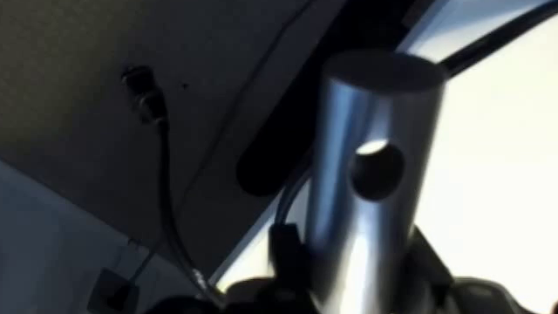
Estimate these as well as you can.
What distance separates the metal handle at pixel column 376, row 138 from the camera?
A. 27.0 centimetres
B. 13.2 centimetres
B
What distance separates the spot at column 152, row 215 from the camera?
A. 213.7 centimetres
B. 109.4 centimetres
B
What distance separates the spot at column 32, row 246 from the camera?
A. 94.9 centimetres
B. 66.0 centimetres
A
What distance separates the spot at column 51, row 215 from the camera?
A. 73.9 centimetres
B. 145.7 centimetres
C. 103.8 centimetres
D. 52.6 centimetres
C
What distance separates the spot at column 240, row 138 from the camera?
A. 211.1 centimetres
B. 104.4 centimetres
B
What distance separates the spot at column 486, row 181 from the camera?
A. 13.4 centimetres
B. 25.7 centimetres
B
